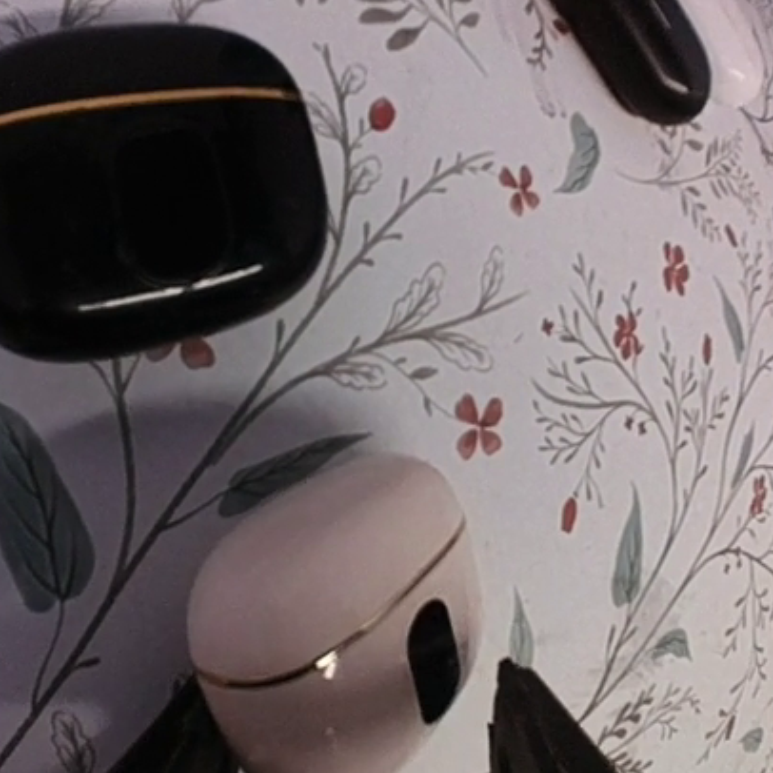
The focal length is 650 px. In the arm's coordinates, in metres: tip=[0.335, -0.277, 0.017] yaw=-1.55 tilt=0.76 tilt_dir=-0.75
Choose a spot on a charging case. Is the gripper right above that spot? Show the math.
Charging case: at (336, 606)
Where the gripper would land: (318, 669)
Error right in the image ~ -0.017 m (as if seen from straight overhead; perspective puts the point's pixel right of the landing spot)
Error up in the image ~ 0.023 m
Image right, in the arm's axes = (cos(yaw), sin(yaw)) = (cos(-1.55), sin(-1.55)) = (0.021, -1.000)
Image up, in the arm's axes = (-sin(yaw), cos(yaw)) = (1.000, 0.021)
Move = error right * image right + error up * image up = -0.017 * (0.021, -1.000) + 0.023 * (1.000, 0.021) = (0.023, 0.017) m
Goal = tip + move = (0.335, -0.277) + (0.023, 0.017) = (0.358, -0.260) m
Length of the move = sqrt(0.023**2 + 0.017**2) = 0.029 m
Lined up (within 0.02 m)? 0.029 >= 0.02, so no
